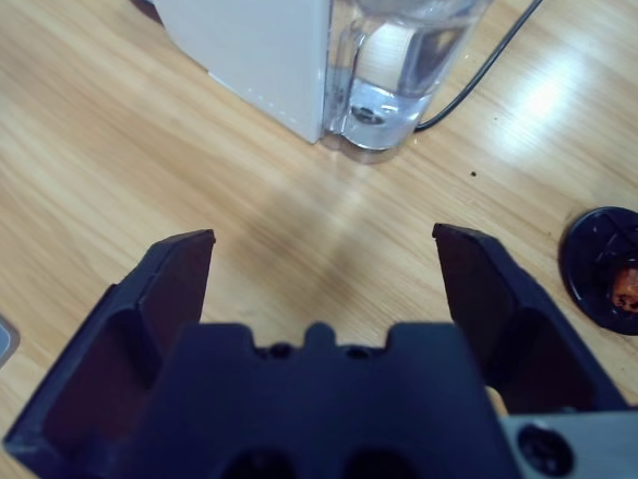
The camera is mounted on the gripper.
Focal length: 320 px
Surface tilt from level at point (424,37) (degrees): 82
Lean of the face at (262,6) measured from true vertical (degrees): 1
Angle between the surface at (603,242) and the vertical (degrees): 83
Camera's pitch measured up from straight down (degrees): 15
